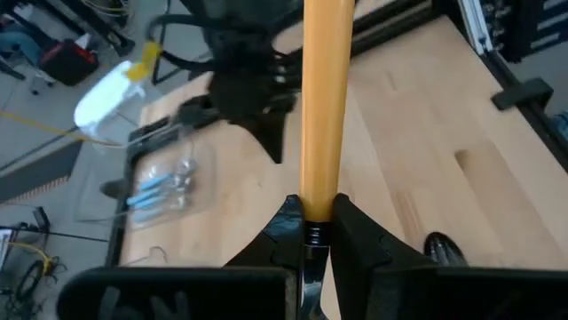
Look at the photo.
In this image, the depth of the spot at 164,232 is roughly 55 centimetres.
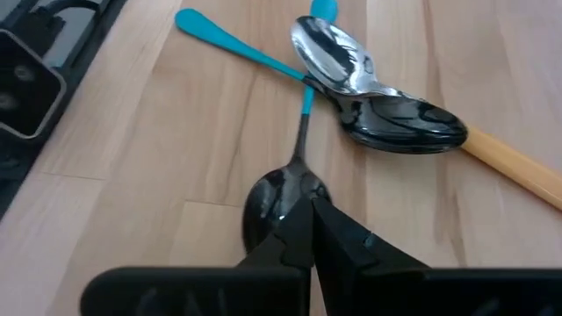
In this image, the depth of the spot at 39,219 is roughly 15 centimetres.
